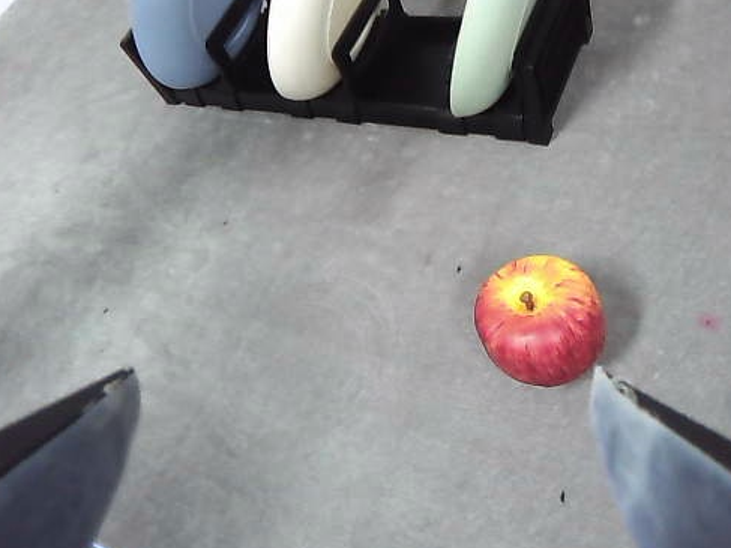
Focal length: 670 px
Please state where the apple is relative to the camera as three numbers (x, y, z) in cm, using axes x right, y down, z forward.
(8.7, 3.3, 36.8)
